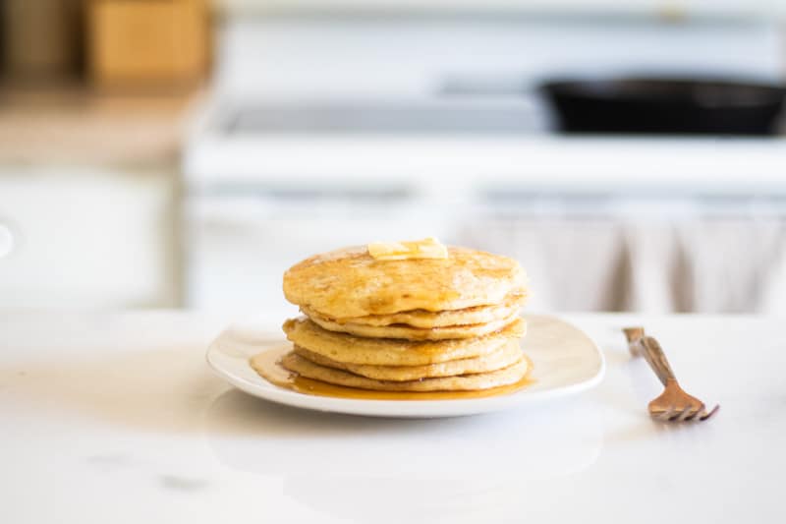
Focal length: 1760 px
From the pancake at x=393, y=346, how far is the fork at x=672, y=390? 15.3 cm
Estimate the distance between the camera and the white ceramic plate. 97.7 cm
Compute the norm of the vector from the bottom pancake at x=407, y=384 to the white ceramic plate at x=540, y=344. 12.1 cm
